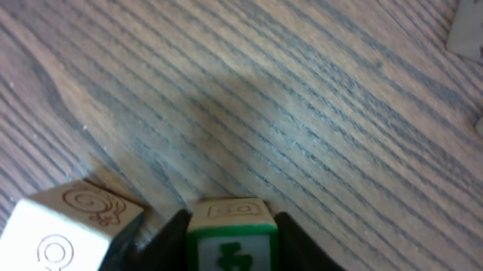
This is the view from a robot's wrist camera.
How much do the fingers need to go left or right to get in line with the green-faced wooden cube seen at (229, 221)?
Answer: left: 0.003 meters
